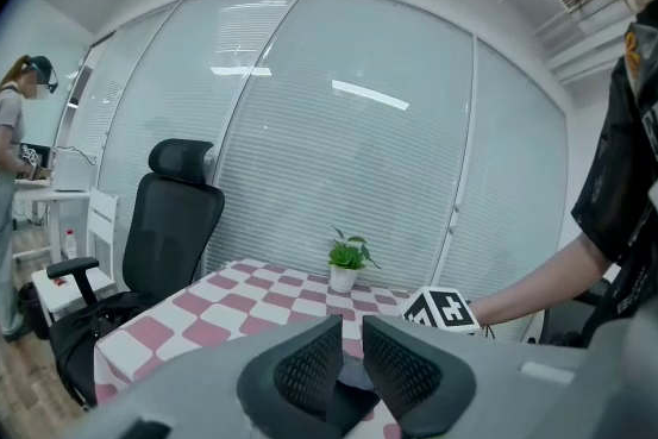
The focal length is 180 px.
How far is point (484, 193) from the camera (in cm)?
80.2
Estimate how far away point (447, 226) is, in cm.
80.1
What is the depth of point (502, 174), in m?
0.81
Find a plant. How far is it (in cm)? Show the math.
Pixel: (348, 256)
Edge pixels: (353, 268), (356, 236)
Span in pixels = √((356 - 353)² + (268 - 236)²) = 32 px
Actual span ≈ 12.2 cm
Distance from the camera = focal length · actual span / span in pixels = 180 · 12.2 / 32 = 68.6 cm
